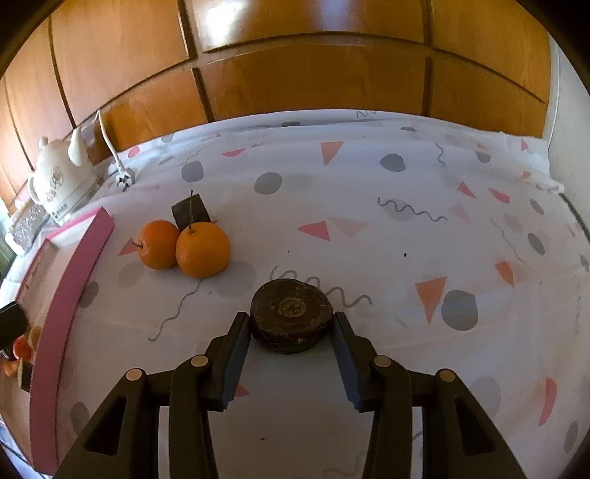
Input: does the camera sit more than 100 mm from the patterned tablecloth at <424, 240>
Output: Yes
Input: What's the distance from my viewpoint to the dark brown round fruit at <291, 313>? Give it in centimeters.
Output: 10.8 cm
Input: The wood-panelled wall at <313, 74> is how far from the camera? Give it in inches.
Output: 10.7 in
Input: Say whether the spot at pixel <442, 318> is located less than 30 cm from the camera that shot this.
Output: Yes
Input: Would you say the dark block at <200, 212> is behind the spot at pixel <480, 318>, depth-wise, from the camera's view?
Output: Yes
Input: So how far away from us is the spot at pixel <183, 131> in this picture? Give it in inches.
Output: 12.6 in
